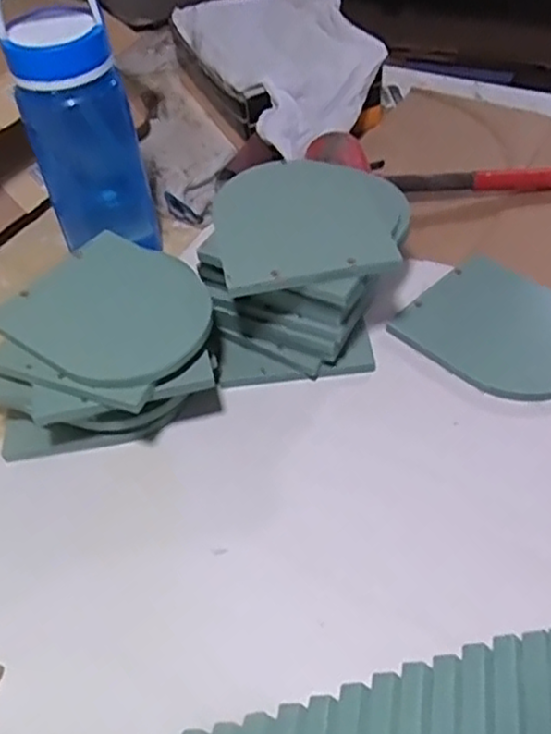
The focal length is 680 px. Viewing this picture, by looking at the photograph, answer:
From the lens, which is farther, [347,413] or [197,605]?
[347,413]

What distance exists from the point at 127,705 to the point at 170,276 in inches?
13.84

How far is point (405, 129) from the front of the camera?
3.230ft

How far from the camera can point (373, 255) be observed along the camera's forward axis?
0.57m

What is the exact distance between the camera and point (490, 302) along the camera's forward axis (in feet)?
2.15

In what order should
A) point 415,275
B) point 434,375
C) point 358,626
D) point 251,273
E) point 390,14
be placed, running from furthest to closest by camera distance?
point 390,14, point 415,275, point 434,375, point 251,273, point 358,626

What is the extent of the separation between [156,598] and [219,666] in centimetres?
7.6

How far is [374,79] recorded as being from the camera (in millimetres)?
912

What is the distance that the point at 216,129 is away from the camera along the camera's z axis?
1.03 m

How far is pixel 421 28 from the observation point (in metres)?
1.90

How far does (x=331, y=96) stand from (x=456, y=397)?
1.553ft

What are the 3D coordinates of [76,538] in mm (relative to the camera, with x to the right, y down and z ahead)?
(-164, 141, 561)

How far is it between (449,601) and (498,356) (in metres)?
0.23

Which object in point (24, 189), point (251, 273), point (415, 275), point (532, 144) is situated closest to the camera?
point (251, 273)

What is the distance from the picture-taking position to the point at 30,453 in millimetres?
601

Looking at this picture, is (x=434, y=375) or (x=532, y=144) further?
(x=532, y=144)

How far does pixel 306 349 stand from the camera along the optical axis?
623mm

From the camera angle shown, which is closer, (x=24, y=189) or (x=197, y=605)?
(x=197, y=605)

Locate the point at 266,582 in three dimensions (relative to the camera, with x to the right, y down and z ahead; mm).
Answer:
(-6, 160, 503)

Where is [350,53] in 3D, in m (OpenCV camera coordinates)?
(0.100, -0.416, 0.906)

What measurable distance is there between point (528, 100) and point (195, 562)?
85.8 centimetres

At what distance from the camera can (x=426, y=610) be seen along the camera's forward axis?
1.605 ft

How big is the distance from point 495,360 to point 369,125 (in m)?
0.49
